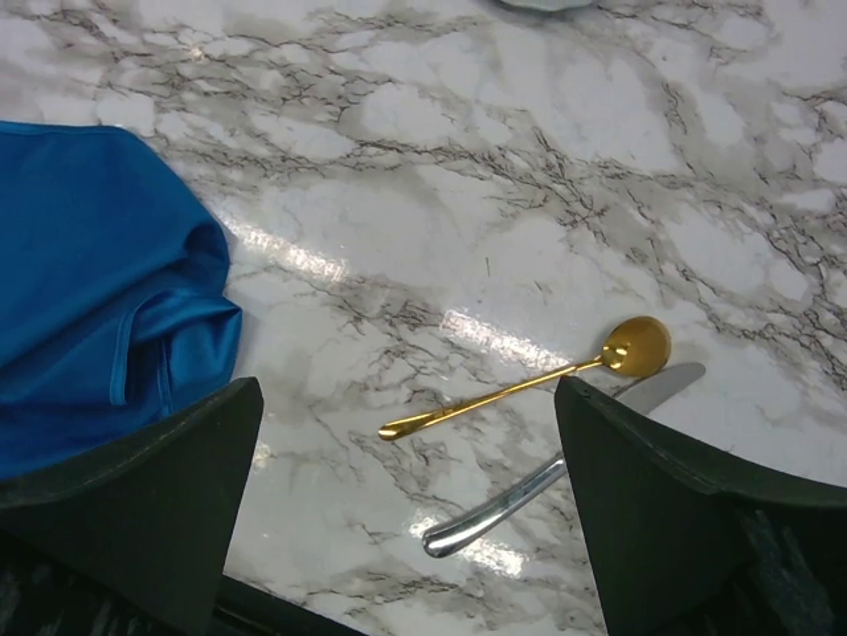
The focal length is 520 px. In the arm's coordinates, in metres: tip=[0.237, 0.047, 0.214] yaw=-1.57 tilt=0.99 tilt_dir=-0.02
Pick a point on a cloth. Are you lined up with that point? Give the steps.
Cloth: at (119, 325)
Going straight down, the gripper lands at: (408, 386)
Offset right in the picture: about -0.167 m
Offset up in the picture: about 0.036 m
Picture right, in the arm's axes = (cos(yaw), sin(yaw)) = (cos(-1.57), sin(-1.57)) = (0.001, -1.000)
Picture up, in the arm's axes = (-sin(yaw), cos(yaw)) = (1.000, 0.001)
Move = offset right * picture right + offset up * picture up = -0.167 * (0.001, -1.000) + 0.036 * (1.000, 0.001) = (0.036, 0.167) m
New position = tip + move = (0.237, 0.047) + (0.036, 0.167) = (0.273, 0.214) m
Length of the move = sqrt(0.036^2 + 0.167^2) = 0.171 m
Lined up (within 0.02 m)? 0.171 >= 0.02, so no
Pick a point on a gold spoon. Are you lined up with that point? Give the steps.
Gold spoon: at (637, 350)
Going straight down, the gripper lands at: (408, 386)
Offset right in the picture: about 0.156 m
Offset up in the picture: about 0.022 m
Picture right, in the arm's axes = (cos(yaw), sin(yaw)) = (cos(-1.57), sin(-1.57)) = (0.001, -1.000)
Picture up, in the arm's axes = (-sin(yaw), cos(yaw)) = (1.000, 0.001)
Move = offset right * picture right + offset up * picture up = 0.156 * (0.001, -1.000) + 0.022 * (1.000, 0.001) = (0.022, -0.156) m
New position = tip + move = (0.237, 0.047) + (0.022, -0.156) = (0.259, -0.109) m
Length of the move = sqrt(0.022^2 + (-0.156)^2) = 0.158 m
Lined up (within 0.02 m)? 0.158 >= 0.02, so no
